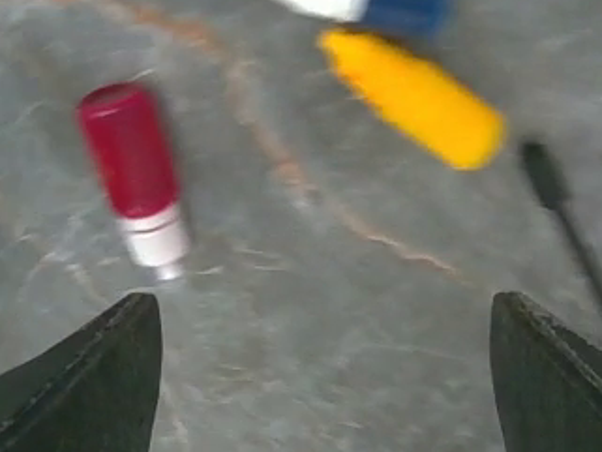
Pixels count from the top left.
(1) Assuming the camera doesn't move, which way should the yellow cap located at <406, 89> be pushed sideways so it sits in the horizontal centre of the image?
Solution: left
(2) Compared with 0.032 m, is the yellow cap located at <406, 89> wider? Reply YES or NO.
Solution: NO
